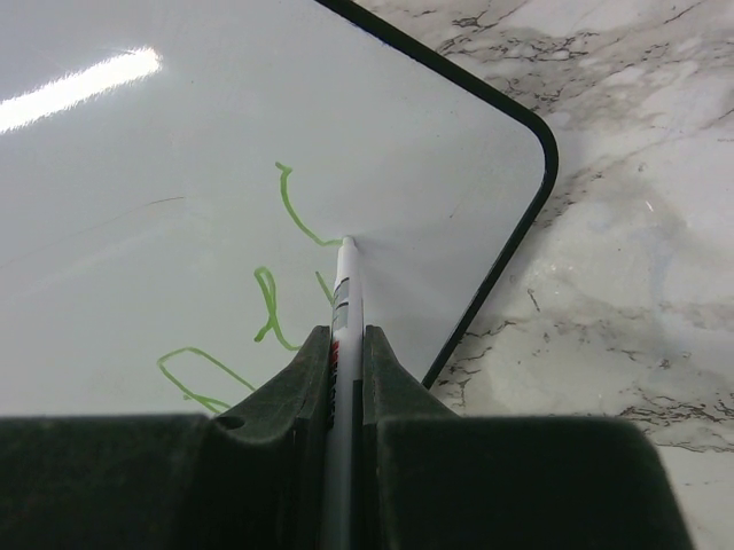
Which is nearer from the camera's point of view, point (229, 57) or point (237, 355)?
point (229, 57)

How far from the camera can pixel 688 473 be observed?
0.173 m

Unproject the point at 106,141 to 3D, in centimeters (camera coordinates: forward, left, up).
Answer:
(15.5, 9.2, 4.7)

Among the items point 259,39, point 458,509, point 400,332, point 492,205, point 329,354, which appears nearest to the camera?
point 458,509

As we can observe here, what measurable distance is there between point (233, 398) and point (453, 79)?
0.165m

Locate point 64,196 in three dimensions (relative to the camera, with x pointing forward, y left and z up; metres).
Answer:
(0.161, 0.110, 0.029)

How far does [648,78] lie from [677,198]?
0.167 feet

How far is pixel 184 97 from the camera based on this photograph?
0.152 meters

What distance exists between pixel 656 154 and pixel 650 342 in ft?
0.249

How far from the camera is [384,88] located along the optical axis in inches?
6.21

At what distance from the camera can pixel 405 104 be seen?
0.528 feet

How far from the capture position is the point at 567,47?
0.199 m

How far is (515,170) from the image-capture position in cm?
17.7

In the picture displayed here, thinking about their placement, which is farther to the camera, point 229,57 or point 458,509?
point 229,57

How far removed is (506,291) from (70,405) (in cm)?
20.8

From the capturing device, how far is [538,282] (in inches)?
8.10

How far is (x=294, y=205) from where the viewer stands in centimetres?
17.2

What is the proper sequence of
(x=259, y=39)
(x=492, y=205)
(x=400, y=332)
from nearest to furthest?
1. (x=259, y=39)
2. (x=492, y=205)
3. (x=400, y=332)

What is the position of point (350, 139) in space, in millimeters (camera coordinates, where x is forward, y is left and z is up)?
(164, 7, 50)

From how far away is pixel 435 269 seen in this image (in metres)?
0.193

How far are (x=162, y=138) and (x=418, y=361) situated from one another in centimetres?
14.3

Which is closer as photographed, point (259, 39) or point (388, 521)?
point (388, 521)

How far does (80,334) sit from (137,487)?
0.596ft
